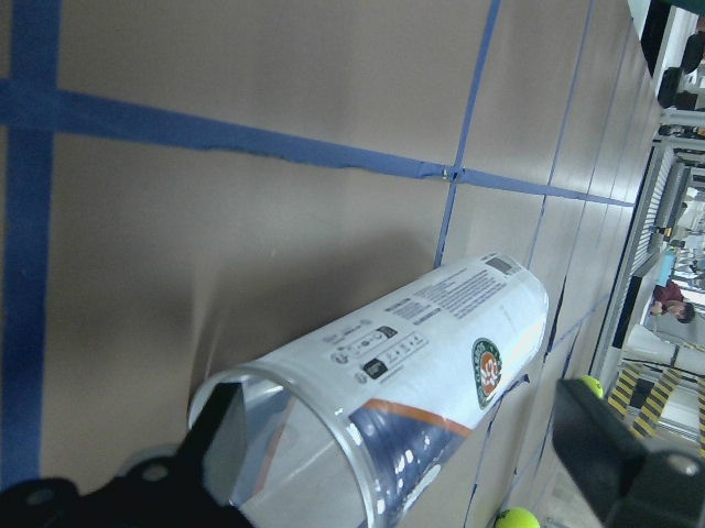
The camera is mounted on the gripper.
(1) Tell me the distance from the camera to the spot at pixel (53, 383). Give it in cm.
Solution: That's 13.7 centimetres.
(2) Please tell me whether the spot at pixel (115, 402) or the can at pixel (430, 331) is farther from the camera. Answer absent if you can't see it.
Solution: The can at pixel (430, 331), by depth.
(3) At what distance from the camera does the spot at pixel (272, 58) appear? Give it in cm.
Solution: It's roughly 17.3 centimetres from the lens.
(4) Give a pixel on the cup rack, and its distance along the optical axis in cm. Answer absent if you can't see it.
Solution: absent
